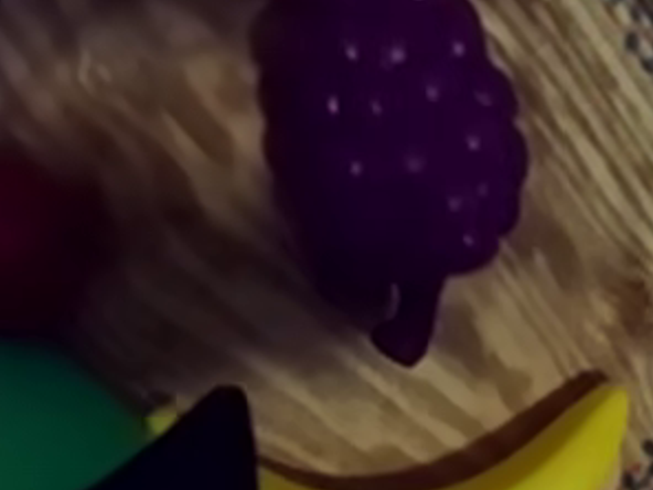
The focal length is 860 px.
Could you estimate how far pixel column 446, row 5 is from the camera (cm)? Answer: About 22 centimetres.
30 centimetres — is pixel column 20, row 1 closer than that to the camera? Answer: Yes.
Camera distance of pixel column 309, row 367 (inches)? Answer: Around 11 inches.
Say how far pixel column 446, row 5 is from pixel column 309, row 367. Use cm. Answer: Looks like 12 centimetres.
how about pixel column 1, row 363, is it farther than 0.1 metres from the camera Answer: Yes.
